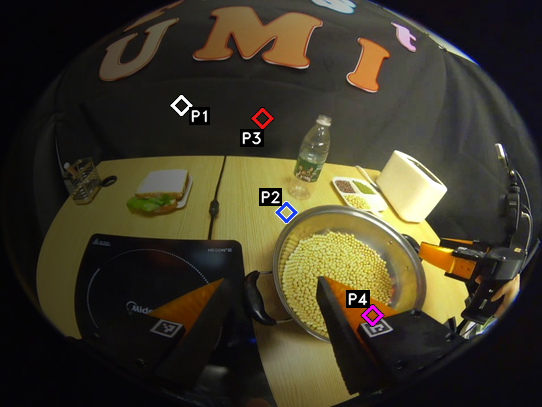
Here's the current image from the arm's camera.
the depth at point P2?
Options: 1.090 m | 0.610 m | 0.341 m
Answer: 0.341 m
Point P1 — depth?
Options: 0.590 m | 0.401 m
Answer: 0.401 m
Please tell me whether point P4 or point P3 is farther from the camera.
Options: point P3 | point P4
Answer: point P3
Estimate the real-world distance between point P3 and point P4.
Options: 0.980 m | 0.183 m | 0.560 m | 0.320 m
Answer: 0.560 m
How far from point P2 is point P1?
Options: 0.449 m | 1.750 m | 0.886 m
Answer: 0.449 m
